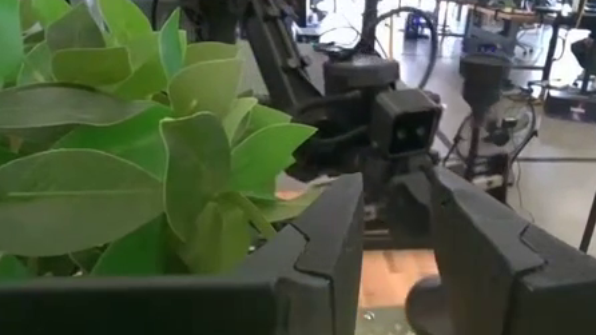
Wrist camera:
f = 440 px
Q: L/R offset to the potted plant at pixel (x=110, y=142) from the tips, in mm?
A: 71 mm left.
